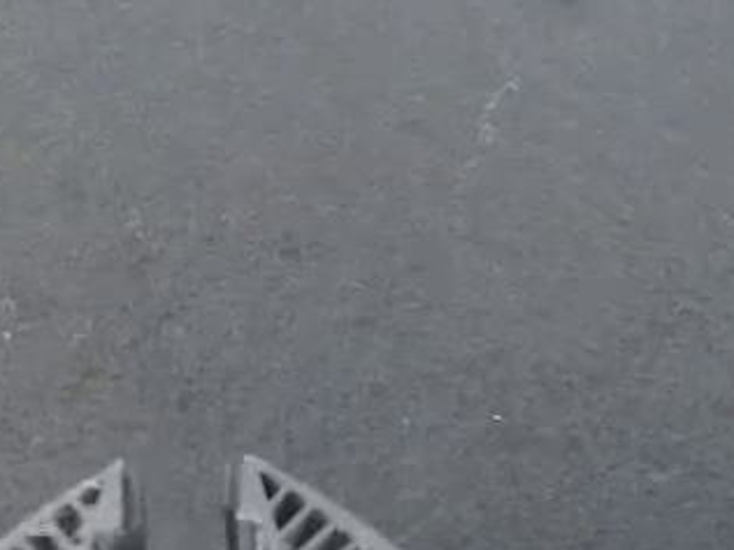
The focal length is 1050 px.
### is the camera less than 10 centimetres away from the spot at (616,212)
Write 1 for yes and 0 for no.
0

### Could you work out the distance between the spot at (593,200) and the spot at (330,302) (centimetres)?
7.7

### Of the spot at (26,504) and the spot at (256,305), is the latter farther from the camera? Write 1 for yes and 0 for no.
1

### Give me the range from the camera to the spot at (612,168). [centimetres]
30.0

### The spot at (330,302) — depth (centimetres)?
27.0

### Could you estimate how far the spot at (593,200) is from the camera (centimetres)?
29.2

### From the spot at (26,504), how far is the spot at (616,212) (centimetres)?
16.8

